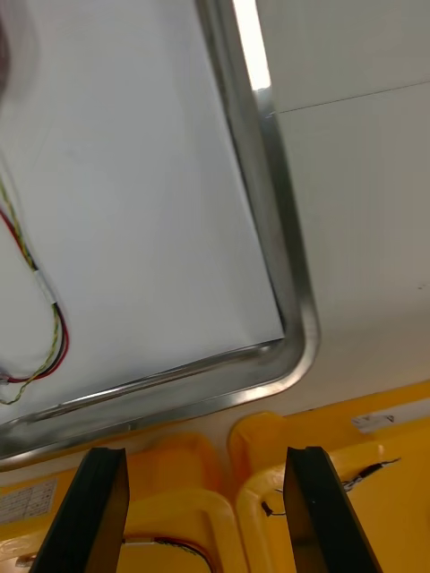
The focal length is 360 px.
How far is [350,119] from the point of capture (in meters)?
0.231

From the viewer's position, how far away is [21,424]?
247mm

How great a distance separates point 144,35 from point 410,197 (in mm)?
204

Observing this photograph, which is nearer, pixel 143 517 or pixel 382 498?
pixel 143 517

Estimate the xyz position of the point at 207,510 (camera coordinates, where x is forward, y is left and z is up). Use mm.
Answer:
(208, 0, -133)

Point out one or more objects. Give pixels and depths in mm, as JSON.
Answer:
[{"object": "metal tray", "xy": [272, 233], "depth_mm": 225}]

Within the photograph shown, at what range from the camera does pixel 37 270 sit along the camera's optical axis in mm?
230

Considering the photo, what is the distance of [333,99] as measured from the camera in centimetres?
22.7

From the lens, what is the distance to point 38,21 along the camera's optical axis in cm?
19.8

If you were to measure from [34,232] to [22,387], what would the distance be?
0.110 metres

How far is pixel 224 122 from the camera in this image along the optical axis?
0.726ft

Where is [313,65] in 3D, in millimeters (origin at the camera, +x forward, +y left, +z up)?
(221, -67, 139)

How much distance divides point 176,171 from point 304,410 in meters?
0.203

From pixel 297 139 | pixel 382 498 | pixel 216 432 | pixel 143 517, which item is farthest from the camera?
pixel 382 498

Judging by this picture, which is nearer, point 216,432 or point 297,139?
point 297,139

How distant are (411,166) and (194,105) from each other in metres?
0.154

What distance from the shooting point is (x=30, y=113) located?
0.208m

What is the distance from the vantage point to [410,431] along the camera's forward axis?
0.695 ft
